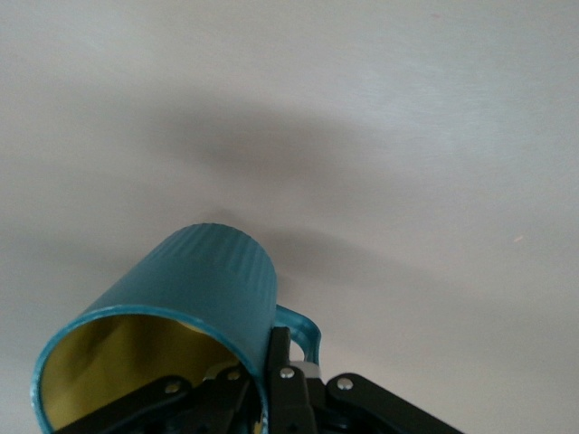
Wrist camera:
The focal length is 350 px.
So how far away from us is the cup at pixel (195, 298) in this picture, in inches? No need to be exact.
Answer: Somewhere near 5 in.
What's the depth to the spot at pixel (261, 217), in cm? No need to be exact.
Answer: About 24 cm from the camera.
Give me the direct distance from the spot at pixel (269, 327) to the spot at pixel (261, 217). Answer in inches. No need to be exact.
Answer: Looks like 4 in.
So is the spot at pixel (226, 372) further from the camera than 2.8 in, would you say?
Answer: yes
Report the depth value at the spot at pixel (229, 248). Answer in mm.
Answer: Looks like 169 mm.
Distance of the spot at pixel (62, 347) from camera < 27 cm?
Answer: yes
